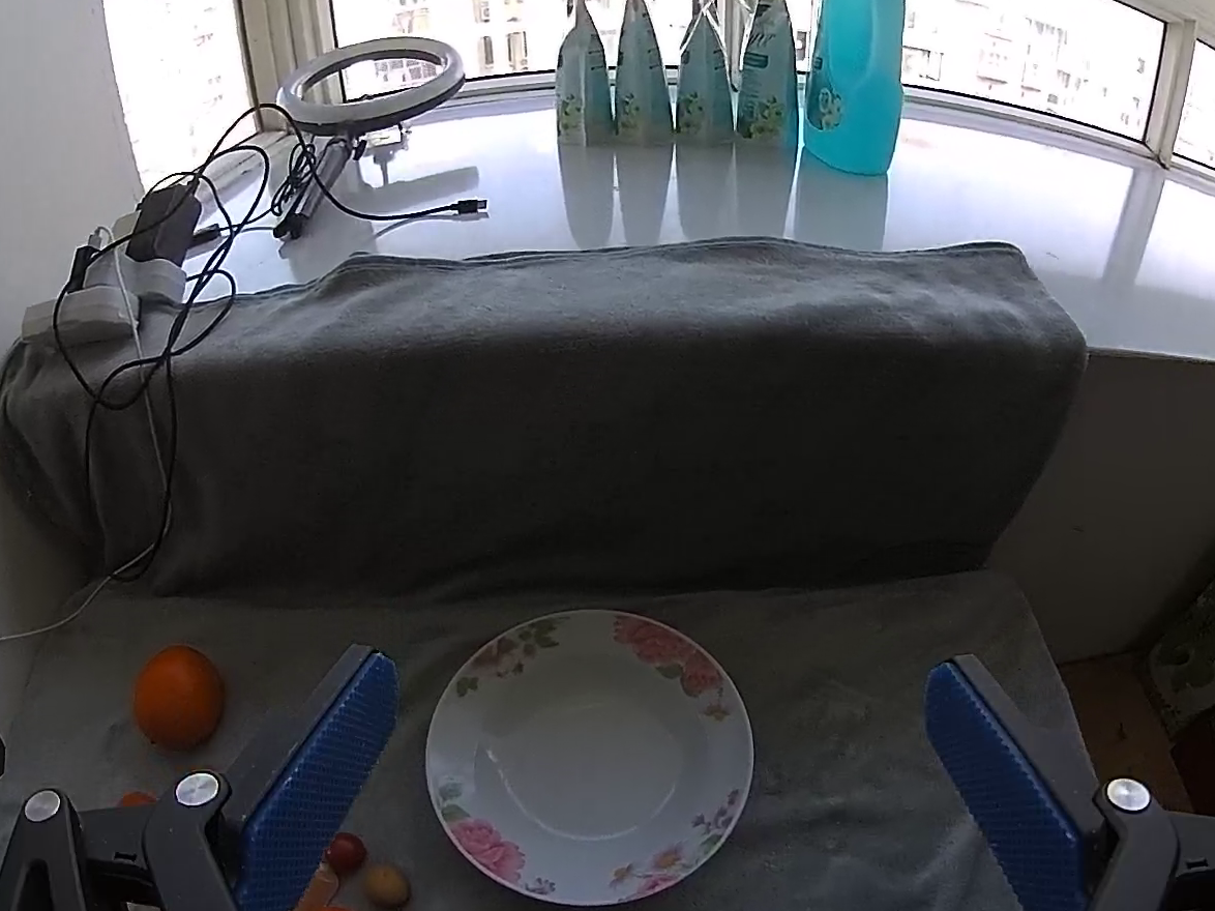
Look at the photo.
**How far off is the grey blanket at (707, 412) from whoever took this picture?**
Approximately 350mm

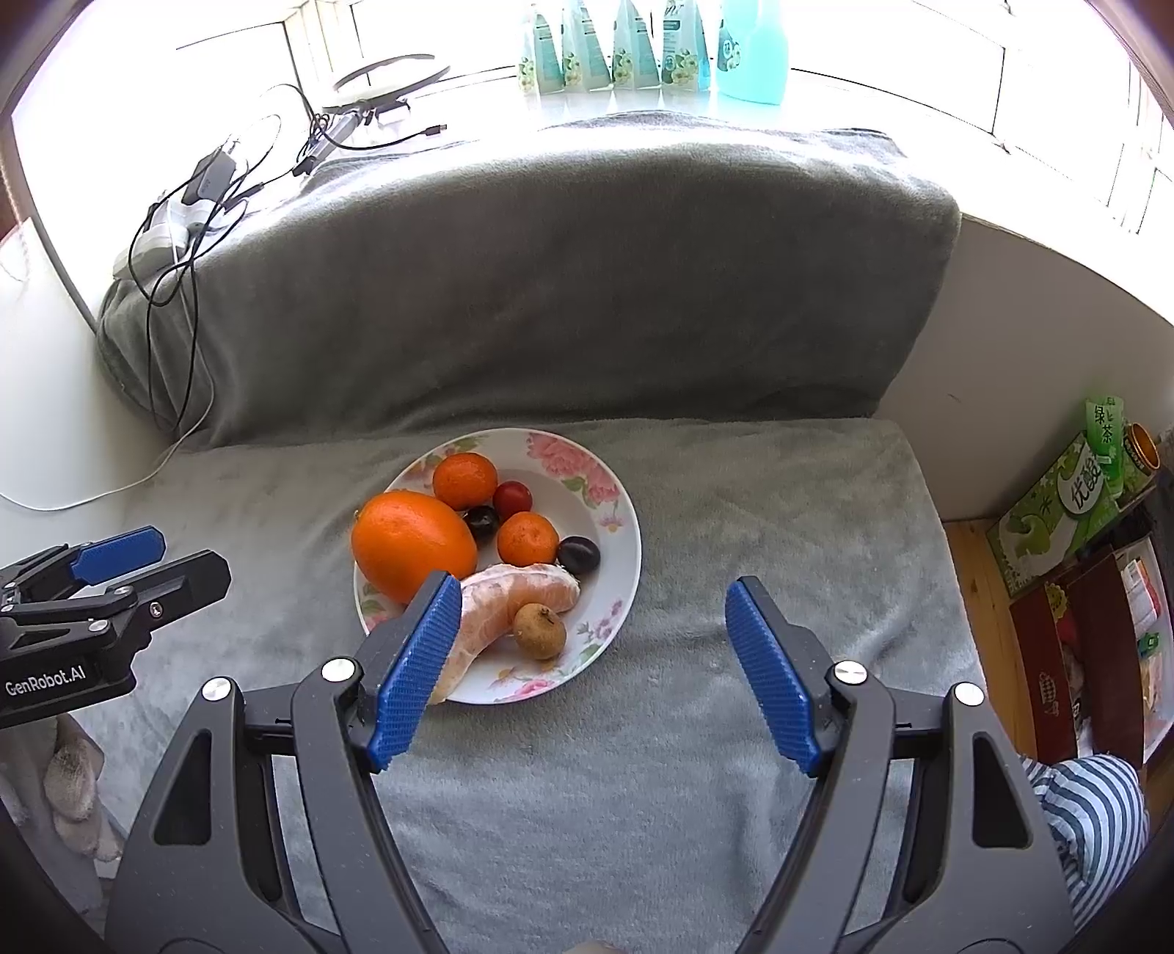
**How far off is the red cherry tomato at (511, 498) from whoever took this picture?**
Approximately 282mm

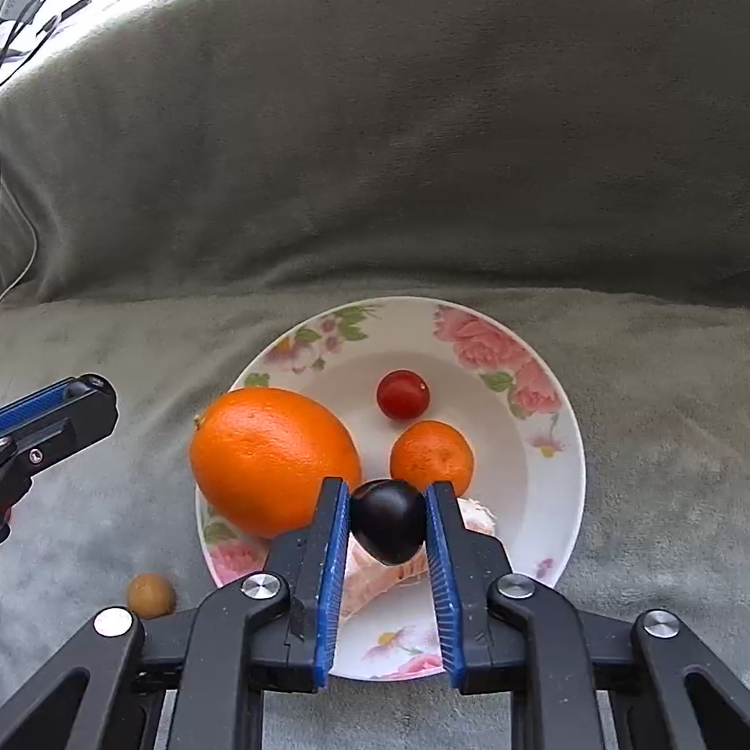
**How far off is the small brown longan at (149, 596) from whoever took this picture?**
Approximately 207mm

